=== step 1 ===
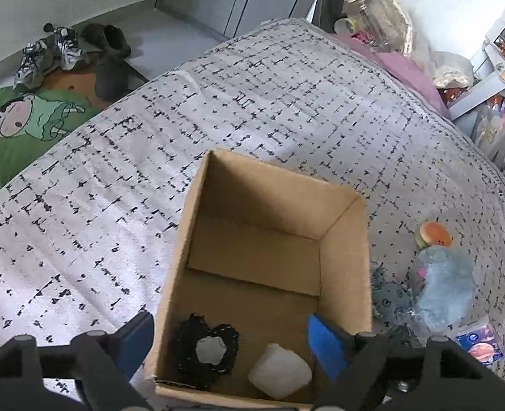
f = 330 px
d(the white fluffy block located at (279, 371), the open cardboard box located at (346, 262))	5 inches
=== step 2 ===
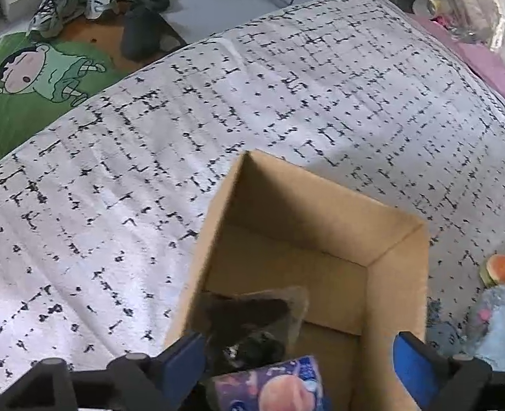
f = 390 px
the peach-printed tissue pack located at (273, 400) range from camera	9 inches
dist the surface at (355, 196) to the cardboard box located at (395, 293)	3 inches
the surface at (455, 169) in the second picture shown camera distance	19 inches
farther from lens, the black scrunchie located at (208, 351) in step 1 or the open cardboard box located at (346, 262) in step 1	the open cardboard box
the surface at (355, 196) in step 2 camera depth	11 inches
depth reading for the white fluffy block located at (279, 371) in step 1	10 inches
